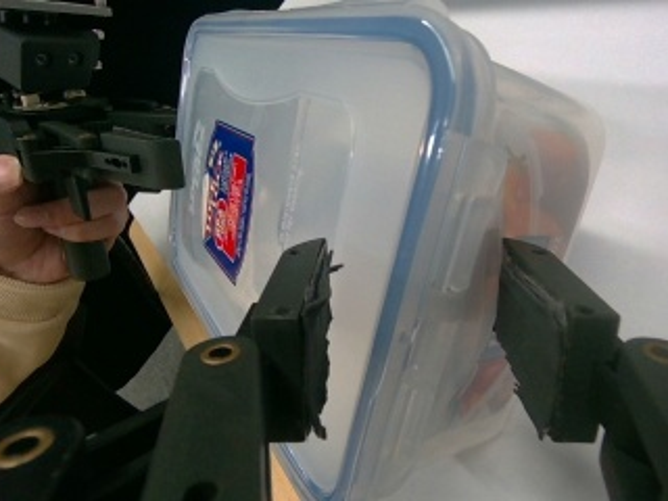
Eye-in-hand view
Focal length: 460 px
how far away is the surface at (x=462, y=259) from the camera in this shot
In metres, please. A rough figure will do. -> 0.09
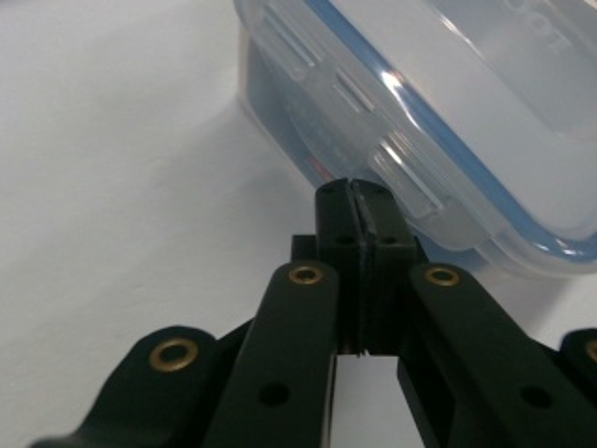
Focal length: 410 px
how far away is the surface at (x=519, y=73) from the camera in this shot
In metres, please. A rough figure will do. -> 0.20
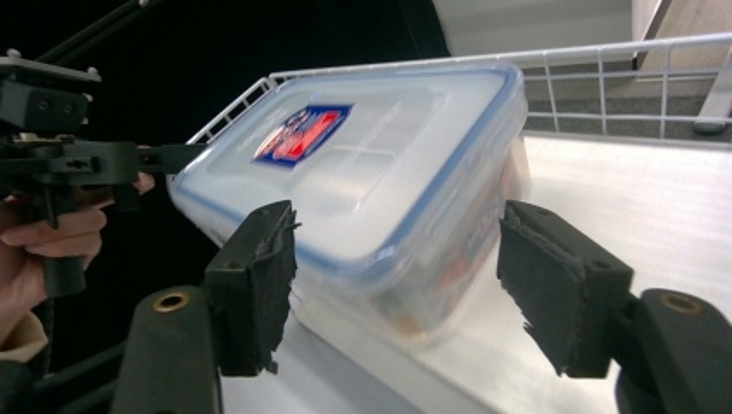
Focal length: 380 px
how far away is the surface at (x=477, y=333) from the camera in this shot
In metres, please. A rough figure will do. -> 0.35
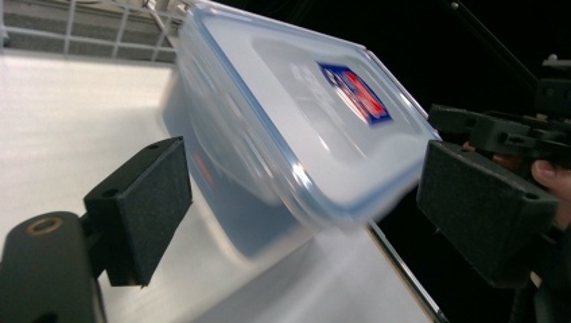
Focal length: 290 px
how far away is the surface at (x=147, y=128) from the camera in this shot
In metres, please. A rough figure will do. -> 0.41
